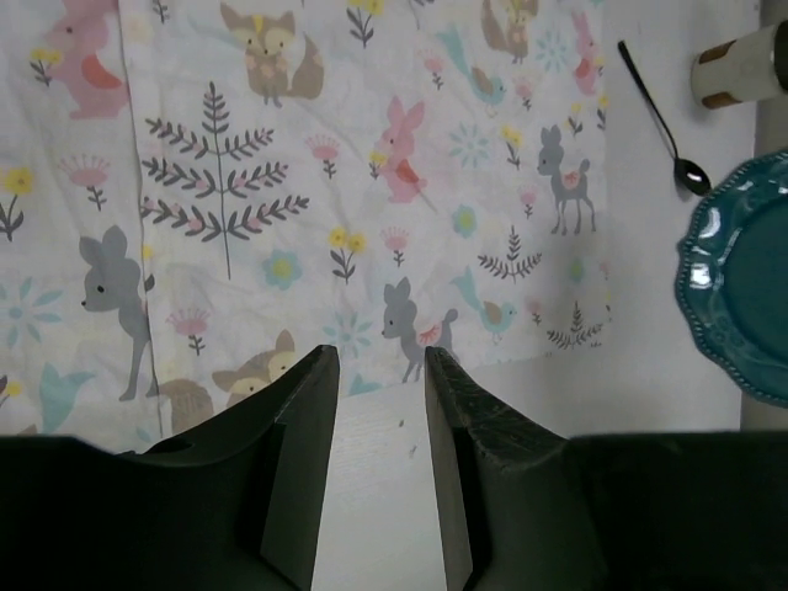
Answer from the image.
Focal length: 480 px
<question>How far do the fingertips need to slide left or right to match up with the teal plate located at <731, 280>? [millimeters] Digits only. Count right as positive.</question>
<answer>+256</answer>
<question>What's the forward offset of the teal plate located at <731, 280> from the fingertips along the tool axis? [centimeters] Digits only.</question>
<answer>15.4</answer>
